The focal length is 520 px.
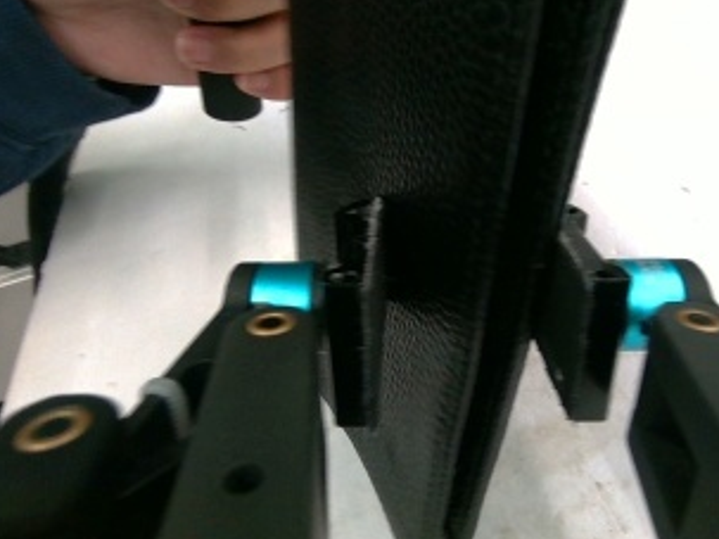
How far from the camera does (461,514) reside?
10.4 cm

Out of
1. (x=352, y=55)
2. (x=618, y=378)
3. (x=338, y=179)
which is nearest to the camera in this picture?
(x=352, y=55)

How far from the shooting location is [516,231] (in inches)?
3.01

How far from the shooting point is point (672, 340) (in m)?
0.066

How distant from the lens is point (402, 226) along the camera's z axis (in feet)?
0.313

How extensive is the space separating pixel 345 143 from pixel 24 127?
0.662ft

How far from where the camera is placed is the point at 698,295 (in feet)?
0.255

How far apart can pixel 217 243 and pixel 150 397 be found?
0.661 ft

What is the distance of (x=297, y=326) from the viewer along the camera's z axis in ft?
0.245

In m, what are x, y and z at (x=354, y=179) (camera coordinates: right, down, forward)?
(-0.001, -0.019, 0.110)

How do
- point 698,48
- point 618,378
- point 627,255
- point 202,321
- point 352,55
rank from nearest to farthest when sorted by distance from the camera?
point 352,55, point 618,378, point 627,255, point 202,321, point 698,48

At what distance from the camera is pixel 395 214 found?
0.096m

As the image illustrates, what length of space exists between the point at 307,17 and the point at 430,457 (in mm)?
98

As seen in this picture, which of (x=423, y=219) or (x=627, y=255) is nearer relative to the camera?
(x=423, y=219)

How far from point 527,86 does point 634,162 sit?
0.195 metres

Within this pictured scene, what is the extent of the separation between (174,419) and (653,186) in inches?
8.53

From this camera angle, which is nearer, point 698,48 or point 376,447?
point 376,447

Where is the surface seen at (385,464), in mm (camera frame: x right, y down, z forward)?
(7, 50, 133)

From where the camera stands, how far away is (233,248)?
0.847 feet

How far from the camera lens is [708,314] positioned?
71 millimetres

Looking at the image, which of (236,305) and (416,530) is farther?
(416,530)

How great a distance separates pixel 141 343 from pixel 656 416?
20.7 cm

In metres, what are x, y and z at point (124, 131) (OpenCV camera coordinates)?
(-0.165, -0.098, 0.385)
